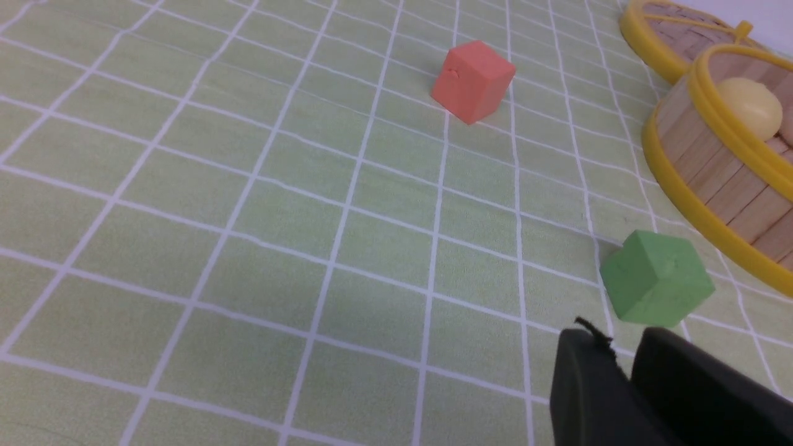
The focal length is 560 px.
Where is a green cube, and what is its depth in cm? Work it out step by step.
Location: (655, 286)
Opposite edges: (614, 311), (693, 246)
Apparent span = sqrt((693 - 614)^2 + (311 - 246)^2) = 102 px
True span ≈ 5.2 cm
Distance = focal length * true span / apparent span = 560 * 5.2 / 102 = 28.5 cm
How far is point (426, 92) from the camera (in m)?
0.377
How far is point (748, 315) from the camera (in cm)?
32.7
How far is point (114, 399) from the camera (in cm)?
18.6
